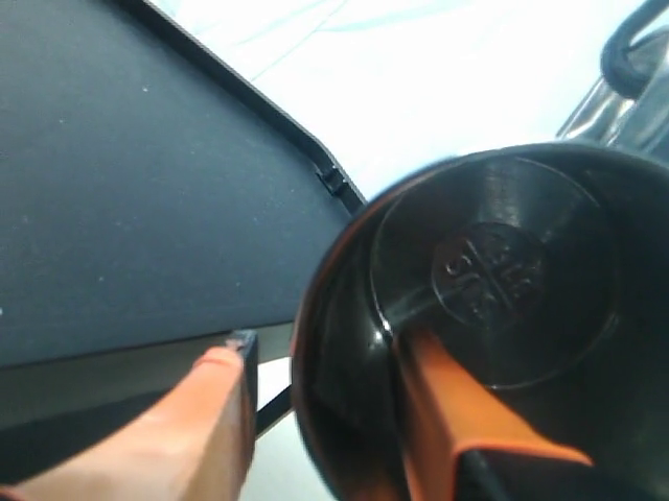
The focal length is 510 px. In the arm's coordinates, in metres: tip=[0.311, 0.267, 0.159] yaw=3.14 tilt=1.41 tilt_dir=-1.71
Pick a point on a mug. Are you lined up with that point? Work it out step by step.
Mug: at (491, 271)
Spot straight below the gripper: (330, 367)
Error right in the image ≈ 0.022 m
Error up in the image ≈ 0.018 m
Image right, in the arm's axes = (cos(yaw), sin(yaw)) = (cos(3.14), sin(3.14)) = (-1.000, 0.002)
Image up, in the arm's axes = (-sin(yaw), cos(yaw)) = (-0.002, -1.000)
Move = error right × image right + error up × image up = 0.022 × (-1.000, 0.002) + 0.018 × (-0.002, -1.000) = (-0.022, -0.018) m
Target = tip + move = (0.311, 0.267) + (-0.022, -0.018) = (0.289, 0.249) m
Length of the move = √((-0.022)² + (-0.018)²) = 0.028 m
Lined up (within 0.02 m)? 0.028 ≥ 0.02, so no
